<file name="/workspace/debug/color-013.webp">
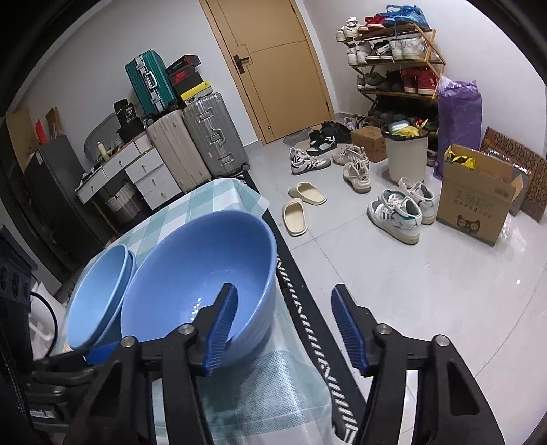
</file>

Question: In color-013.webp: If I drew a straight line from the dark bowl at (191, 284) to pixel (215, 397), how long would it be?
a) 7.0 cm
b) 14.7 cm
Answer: b

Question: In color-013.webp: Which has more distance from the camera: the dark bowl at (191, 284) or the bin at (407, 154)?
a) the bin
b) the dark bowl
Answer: a

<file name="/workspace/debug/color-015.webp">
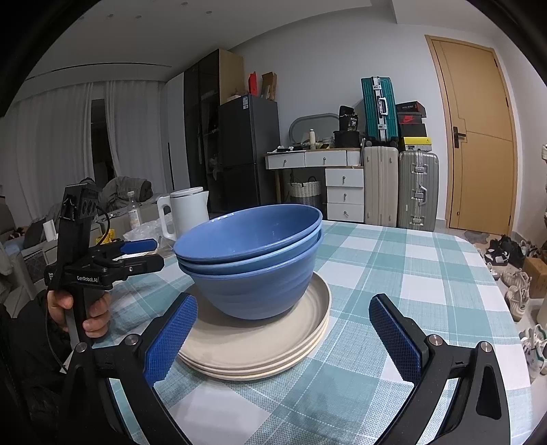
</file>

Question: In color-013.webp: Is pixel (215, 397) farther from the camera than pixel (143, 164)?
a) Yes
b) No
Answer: b

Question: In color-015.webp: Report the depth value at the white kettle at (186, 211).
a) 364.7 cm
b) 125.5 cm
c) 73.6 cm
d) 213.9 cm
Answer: c

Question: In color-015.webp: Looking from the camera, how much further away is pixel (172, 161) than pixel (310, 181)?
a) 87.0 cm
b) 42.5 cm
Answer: a

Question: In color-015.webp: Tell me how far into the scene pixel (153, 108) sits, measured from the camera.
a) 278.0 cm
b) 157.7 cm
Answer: a

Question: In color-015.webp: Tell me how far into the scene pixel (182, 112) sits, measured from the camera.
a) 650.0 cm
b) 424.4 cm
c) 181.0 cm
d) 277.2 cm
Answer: d

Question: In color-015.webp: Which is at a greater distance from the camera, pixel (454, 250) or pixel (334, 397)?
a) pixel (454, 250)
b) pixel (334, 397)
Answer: a

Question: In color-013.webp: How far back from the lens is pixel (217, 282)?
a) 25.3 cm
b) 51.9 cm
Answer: a

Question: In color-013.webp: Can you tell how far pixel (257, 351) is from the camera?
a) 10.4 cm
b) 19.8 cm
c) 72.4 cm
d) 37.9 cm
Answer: b

